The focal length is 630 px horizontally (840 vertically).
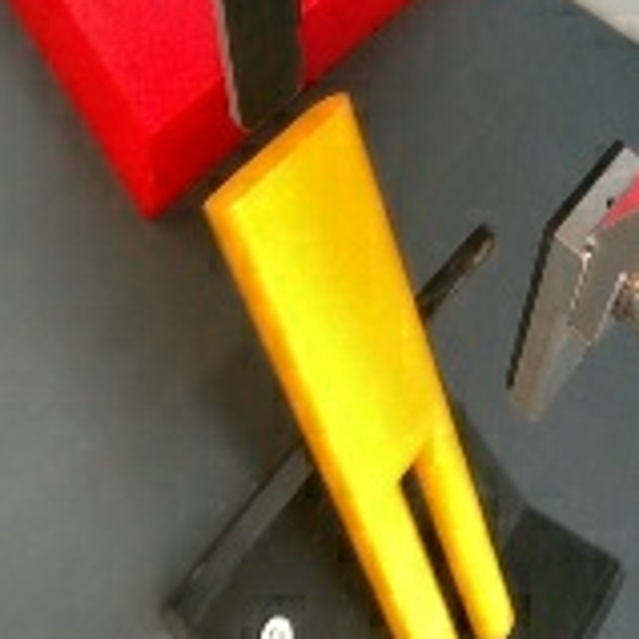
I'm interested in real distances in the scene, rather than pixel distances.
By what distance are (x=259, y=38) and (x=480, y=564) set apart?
5.40 inches

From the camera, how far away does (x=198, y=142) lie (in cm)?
22.4

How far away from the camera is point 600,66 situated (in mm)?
322

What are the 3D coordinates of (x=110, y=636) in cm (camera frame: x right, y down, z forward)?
(-6.7, 7.6, 20.3)

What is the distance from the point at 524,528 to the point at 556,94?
16.7 cm

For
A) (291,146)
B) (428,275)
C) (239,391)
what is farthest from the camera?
(428,275)

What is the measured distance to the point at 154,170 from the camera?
0.694 feet

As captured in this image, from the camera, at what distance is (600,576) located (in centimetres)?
21.4

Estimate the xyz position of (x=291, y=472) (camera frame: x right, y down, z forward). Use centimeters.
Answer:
(-0.7, 3.1, 17.2)

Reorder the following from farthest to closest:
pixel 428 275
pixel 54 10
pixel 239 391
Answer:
pixel 428 275 > pixel 239 391 > pixel 54 10

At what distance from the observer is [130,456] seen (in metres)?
0.217

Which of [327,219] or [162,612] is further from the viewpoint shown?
[162,612]

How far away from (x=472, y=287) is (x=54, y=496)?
17.3cm

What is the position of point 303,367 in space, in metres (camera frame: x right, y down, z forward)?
(-0.004, 0.009, 0.151)

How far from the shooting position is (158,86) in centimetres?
19.7

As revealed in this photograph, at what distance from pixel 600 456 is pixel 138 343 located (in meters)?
0.196

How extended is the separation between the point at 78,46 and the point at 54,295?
0.064m

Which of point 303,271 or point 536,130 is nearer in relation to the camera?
point 303,271

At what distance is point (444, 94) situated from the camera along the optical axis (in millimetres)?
289

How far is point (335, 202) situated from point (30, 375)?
0.125m

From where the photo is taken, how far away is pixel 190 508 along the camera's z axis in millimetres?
218

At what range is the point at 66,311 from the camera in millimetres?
223

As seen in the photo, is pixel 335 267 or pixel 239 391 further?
pixel 239 391
